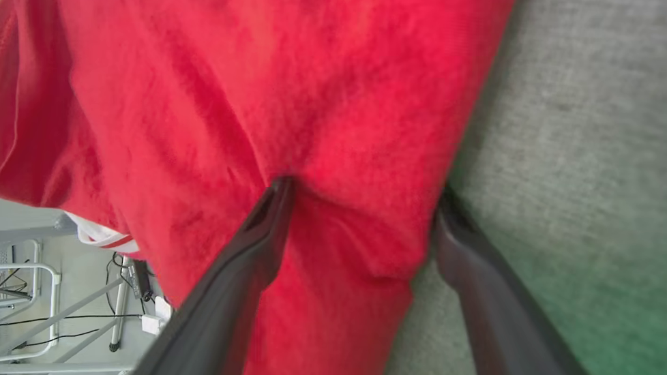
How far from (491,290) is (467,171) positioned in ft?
0.10

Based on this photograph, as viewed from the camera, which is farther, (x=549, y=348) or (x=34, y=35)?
(x=34, y=35)

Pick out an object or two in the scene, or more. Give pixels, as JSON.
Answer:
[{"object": "garment", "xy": [303, 61]}]

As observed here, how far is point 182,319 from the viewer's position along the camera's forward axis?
65 mm

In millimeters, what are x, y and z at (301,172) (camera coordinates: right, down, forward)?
(-10, -5, 104)

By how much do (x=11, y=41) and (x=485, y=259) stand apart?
8.45 inches

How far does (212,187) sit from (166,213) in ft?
0.08

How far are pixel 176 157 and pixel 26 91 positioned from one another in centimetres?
8.8

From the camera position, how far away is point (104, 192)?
16.1cm

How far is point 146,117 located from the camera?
13.4 centimetres

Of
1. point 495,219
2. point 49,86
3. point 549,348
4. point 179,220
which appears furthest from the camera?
point 49,86

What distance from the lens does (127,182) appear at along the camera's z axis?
0.474 ft

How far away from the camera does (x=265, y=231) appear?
0.271 ft

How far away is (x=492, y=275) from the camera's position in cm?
6.9

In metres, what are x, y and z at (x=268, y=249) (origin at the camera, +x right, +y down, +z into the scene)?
(-0.015, 0.015, 0.081)

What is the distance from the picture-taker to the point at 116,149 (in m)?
0.15

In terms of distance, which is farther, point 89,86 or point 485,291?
point 89,86

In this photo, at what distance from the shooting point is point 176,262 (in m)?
0.14
